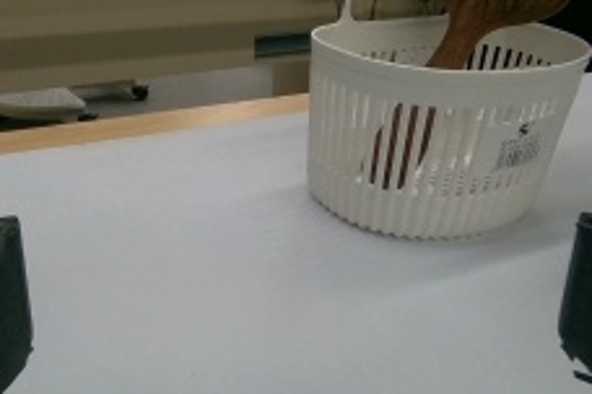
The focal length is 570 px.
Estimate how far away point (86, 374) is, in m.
0.23
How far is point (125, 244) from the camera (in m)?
0.31
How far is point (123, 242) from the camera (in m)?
0.31
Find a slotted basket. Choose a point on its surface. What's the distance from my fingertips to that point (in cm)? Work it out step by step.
Where the fingertips would meet: at (282, 239), depth ≈ 11.4 cm
Slotted basket: at (442, 136), depth ≈ 28.3 cm
Forward = object depth - fingertip depth = 28.3 - 11.4 = 16.9 cm
Right of the fingertips ≈ 9.5 cm
Down from the fingertips ≈ -4.1 cm
Distance = √(forward² + right² + down²) = √(16.9² + 9.5² + (-4.1)²) = 19.8 cm
